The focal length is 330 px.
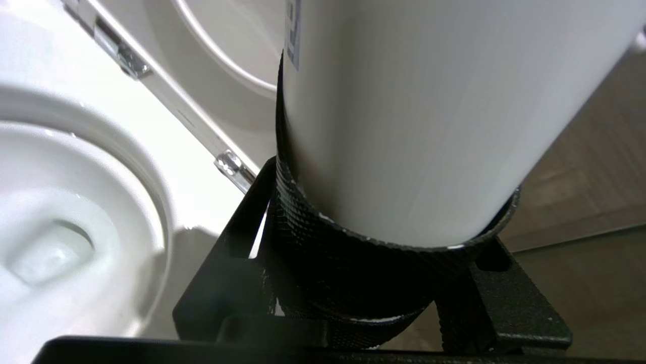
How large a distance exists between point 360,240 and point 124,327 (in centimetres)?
36.7

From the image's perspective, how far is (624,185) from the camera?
0.458 m

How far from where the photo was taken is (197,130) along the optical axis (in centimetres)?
35.7

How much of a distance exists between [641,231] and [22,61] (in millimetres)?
782

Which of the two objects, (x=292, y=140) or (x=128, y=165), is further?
(x=128, y=165)

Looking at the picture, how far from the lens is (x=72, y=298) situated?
1.256 ft

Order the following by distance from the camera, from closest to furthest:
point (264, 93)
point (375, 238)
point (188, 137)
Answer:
point (375, 238) → point (264, 93) → point (188, 137)

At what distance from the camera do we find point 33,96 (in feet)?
1.016

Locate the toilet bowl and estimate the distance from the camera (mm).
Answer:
(166, 167), 340 mm

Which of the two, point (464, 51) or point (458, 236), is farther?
point (458, 236)

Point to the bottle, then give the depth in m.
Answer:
(414, 111), 0.049 m

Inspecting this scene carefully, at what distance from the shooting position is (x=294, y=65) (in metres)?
0.061

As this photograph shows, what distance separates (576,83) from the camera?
0.048m

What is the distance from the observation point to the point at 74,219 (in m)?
0.424

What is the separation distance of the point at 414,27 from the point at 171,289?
32.5 centimetres

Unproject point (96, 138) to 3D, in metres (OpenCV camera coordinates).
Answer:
(-0.246, -0.048, 0.353)

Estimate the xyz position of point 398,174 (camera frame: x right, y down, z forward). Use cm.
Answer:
(1.3, -0.1, 5.6)

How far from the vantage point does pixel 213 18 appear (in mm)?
278

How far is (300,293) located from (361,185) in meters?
0.047
